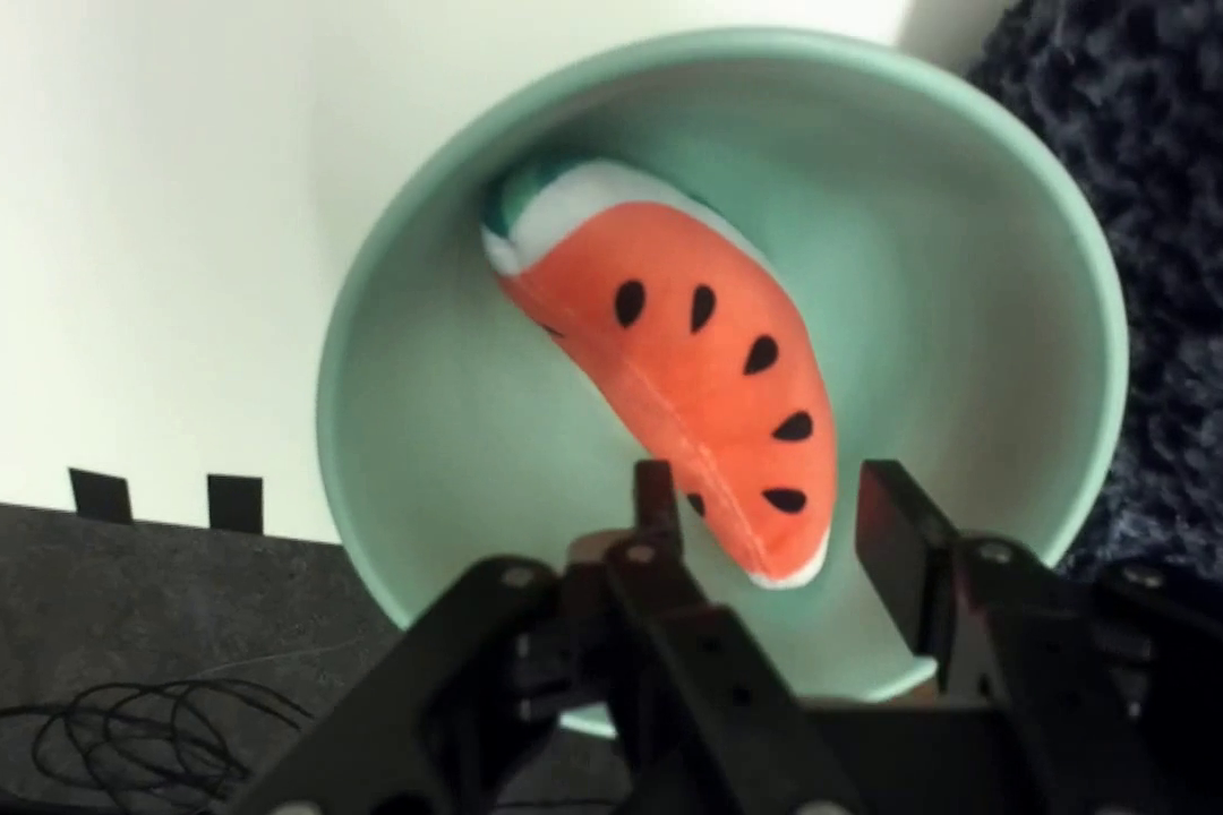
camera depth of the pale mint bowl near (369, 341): 16.8 cm
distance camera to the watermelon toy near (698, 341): 19.3 cm
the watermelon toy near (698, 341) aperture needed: 5.0 cm
